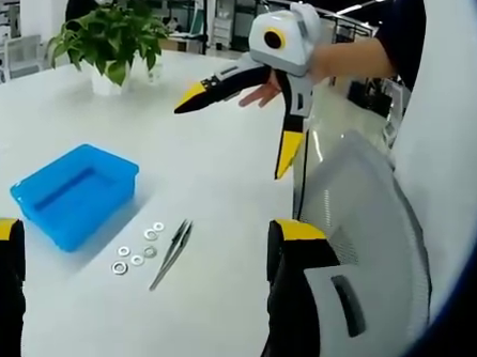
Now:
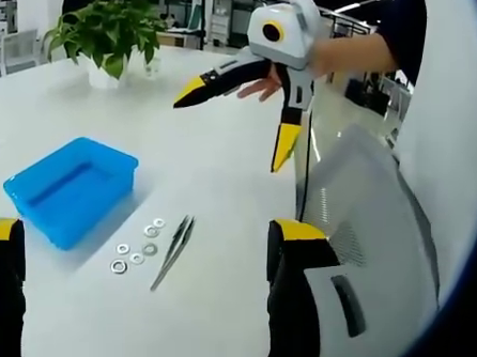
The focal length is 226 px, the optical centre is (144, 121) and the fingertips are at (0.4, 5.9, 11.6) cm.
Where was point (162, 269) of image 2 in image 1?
[161, 271]
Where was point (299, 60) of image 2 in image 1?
[300, 67]
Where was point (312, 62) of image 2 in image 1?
[312, 69]
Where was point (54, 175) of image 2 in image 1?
[58, 181]
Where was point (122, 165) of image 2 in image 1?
[124, 171]
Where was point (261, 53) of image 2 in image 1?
[262, 60]
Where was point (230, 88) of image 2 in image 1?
[230, 93]
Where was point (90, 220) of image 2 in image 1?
[92, 224]
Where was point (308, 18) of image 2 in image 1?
[309, 26]
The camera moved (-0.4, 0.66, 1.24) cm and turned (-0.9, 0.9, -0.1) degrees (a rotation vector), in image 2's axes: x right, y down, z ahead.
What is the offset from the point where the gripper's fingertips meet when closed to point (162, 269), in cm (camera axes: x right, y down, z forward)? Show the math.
Same point in image 1: (161, 271)
Lens distortion: too large to triangulate
Depth by eye ≈ 21.8 cm
Right of the camera ≈ 2.0 cm
Down from the camera ≈ 17.0 cm
Offset = (right, down, depth) - fingertips = (2.0, 17.0, 21.8) - (0.4, 5.9, 11.6) = (1.6, 11.1, 10.2) cm
Between the fingers? no
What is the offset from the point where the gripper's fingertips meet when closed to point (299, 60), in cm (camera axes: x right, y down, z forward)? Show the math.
Same point in image 1: (300, 67)
Lens distortion: too large to triangulate
Depth by eye ≈ 19.8 cm
Right of the camera ≈ 16.9 cm
Down from the camera ≈ -6.6 cm
Offset = (right, down, depth) - fingertips = (16.9, -6.6, 19.8) - (0.4, 5.9, 11.6) = (16.5, -12.5, 8.2) cm
Between the fingers? no
